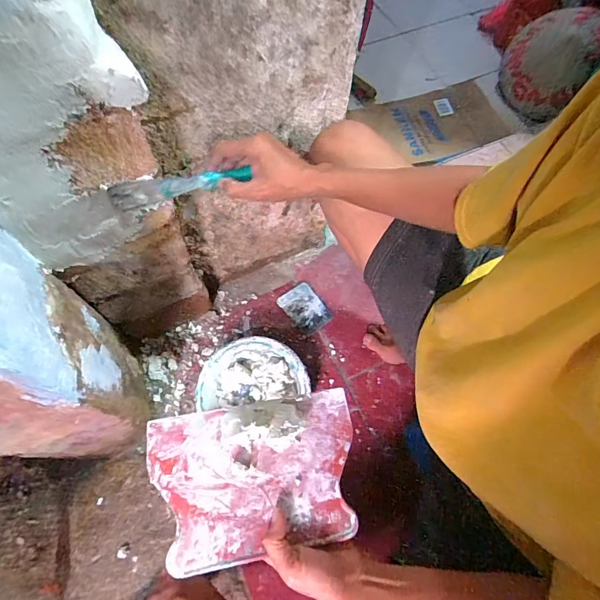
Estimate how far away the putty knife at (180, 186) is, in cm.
46.5
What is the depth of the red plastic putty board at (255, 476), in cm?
38.6
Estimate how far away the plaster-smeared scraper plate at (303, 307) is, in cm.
82.0
